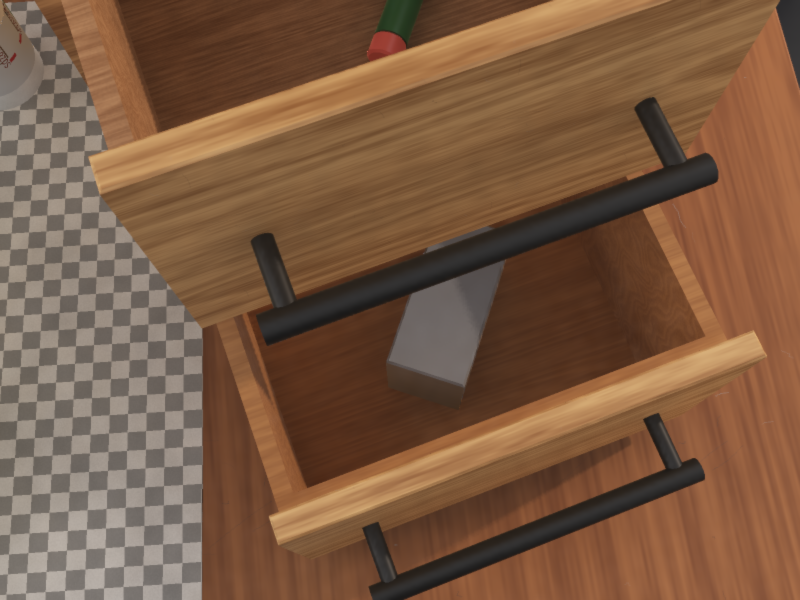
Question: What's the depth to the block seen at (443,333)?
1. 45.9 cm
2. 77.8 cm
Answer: 1

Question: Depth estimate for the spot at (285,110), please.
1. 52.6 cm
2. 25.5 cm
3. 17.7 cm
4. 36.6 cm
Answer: 2

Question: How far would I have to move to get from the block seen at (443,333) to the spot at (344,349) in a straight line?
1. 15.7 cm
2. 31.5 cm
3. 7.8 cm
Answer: 3

